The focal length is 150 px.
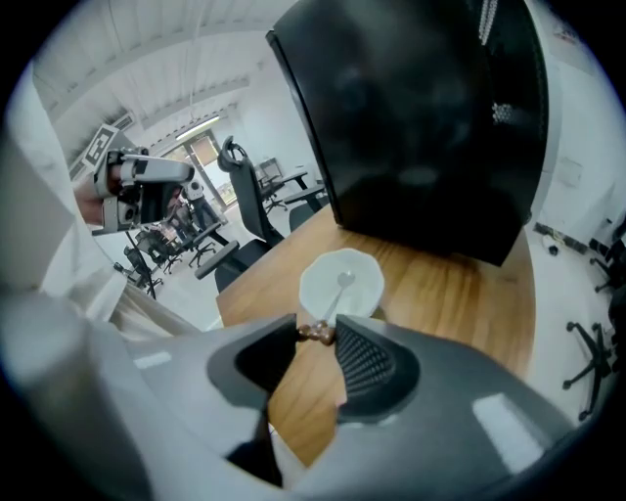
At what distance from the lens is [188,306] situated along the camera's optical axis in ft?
5.395

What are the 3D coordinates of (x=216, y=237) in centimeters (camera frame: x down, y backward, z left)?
(-5.8, -102.9, 77.8)

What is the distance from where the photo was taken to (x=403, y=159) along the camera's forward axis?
17.3cm

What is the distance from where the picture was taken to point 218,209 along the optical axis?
162.37 inches

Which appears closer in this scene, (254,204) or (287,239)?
(287,239)

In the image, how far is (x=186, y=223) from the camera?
7.185 ft

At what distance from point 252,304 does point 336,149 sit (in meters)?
0.360

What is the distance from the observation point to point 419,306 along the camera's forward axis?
0.609 feet

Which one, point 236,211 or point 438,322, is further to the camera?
point 236,211

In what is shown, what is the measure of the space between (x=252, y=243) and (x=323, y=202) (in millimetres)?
657

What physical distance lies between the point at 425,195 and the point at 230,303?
1.508 feet

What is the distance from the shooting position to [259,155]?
3.805m

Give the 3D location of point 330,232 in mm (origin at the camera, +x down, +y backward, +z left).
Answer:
(-34, -398, -39)

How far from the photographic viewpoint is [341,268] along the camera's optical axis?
202mm

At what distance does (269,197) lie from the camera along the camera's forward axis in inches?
113.63

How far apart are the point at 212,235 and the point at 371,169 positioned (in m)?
1.190
